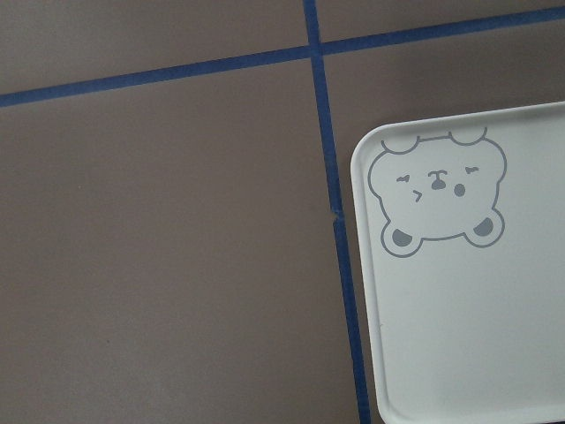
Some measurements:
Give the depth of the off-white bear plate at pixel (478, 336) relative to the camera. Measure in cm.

34.9 centimeters

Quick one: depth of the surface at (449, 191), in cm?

33.8 centimeters

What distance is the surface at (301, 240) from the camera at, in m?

0.347 meters

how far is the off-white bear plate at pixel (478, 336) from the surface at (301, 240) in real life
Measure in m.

0.171 meters

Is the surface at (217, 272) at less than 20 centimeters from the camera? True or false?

false

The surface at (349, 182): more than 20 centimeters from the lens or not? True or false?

true

